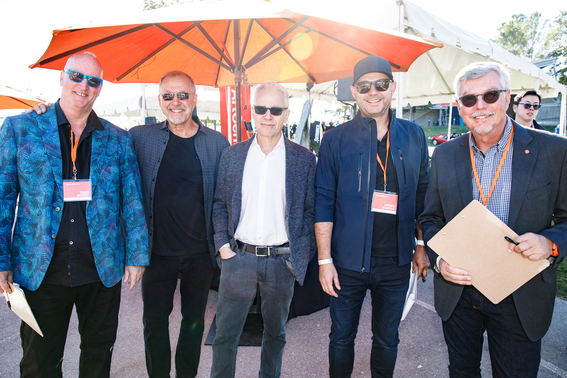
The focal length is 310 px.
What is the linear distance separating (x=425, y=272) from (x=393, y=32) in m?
1.56

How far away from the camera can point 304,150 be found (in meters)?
2.23

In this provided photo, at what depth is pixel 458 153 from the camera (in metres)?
1.76

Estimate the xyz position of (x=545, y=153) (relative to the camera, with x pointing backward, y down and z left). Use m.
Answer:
(-1.54, -0.18, -1.29)

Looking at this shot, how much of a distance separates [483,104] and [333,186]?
93 centimetres

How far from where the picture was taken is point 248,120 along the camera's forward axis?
5.42m

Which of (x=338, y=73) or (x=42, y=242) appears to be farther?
(x=338, y=73)

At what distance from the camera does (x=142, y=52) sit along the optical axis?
292cm

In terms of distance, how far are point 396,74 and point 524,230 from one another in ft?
12.1

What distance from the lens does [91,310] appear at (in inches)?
76.0

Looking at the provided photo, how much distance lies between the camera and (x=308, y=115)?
996cm

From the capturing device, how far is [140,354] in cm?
279

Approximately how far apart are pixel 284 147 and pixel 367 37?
974mm

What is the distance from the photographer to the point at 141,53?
294 cm

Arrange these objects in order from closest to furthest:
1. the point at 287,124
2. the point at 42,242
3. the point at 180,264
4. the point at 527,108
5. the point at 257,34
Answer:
the point at 42,242
the point at 180,264
the point at 257,34
the point at 527,108
the point at 287,124

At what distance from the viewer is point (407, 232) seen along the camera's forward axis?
2008 mm

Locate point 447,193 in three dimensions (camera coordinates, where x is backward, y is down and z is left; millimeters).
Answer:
(-1766, 27, -928)

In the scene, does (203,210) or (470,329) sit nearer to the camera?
(470,329)

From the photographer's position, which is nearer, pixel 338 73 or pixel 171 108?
pixel 171 108

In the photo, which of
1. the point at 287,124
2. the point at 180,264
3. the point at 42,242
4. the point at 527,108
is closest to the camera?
the point at 42,242

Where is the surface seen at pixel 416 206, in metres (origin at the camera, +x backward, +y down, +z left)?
(-2.17, 0.12, -0.92)

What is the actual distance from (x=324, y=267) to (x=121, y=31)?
6.43 ft

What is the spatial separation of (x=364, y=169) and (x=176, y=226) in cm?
137
